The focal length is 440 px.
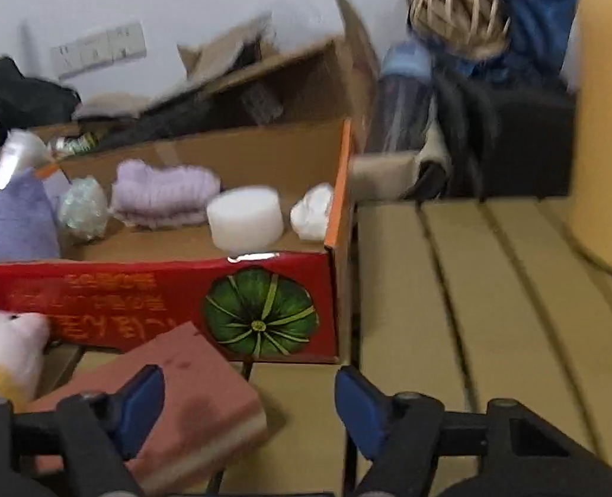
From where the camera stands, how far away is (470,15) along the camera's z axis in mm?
644

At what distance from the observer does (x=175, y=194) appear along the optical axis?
0.374 metres

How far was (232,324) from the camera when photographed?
22.3cm

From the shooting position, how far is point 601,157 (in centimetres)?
25.4

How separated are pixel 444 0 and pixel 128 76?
70.3 cm

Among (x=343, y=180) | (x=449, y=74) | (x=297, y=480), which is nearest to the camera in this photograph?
(x=297, y=480)

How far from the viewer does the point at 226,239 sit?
0.341m

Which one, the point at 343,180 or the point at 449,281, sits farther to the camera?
the point at 449,281

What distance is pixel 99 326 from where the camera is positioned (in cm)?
24.0

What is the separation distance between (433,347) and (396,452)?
0.559 ft

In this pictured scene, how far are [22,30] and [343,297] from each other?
1115mm

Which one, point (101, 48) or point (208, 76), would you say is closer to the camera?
point (208, 76)

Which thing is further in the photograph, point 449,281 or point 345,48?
point 345,48

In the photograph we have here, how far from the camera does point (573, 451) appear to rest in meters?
0.068

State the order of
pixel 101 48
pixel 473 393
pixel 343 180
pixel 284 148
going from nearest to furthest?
1. pixel 473 393
2. pixel 343 180
3. pixel 284 148
4. pixel 101 48

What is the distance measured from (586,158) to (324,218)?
0.689ft

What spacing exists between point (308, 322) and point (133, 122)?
1.375 feet

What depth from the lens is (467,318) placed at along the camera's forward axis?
0.816ft

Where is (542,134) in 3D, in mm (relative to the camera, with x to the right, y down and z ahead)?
(327, -156, 527)

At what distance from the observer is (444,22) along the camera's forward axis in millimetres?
667

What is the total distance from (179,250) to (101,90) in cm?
78.7

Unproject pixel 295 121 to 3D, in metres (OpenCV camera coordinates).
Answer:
(-0.010, -0.163, 0.551)

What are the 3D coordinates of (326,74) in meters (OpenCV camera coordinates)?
(0.029, -0.217, 0.522)
